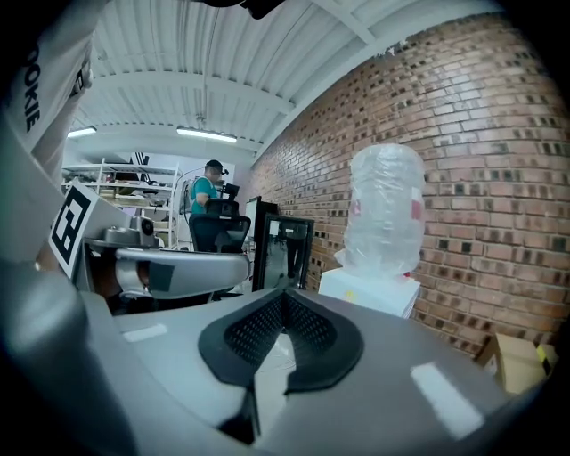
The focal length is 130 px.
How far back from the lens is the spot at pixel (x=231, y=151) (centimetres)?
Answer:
301.0
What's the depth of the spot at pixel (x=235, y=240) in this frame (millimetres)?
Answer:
1129
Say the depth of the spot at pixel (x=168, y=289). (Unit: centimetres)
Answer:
7.2
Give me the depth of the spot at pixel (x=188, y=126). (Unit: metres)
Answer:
2.094
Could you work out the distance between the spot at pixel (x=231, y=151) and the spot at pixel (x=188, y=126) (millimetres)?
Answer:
1165
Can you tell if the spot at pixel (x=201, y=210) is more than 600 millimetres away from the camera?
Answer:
yes
